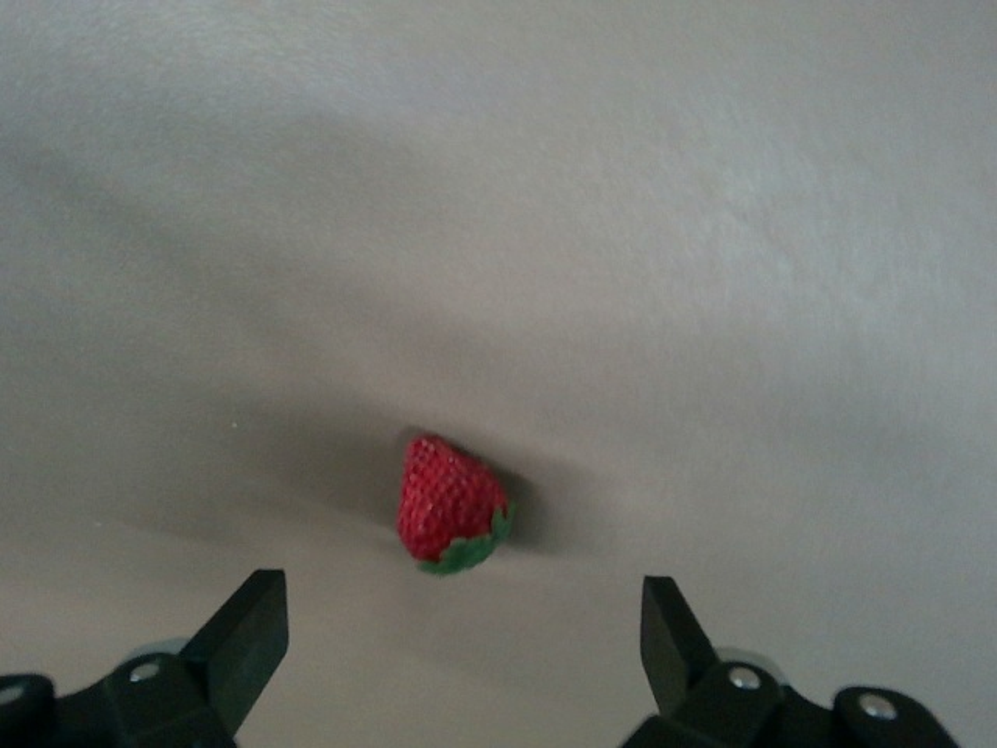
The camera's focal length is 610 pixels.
In the wrist camera frame, the gripper points at the strawberry by going up.
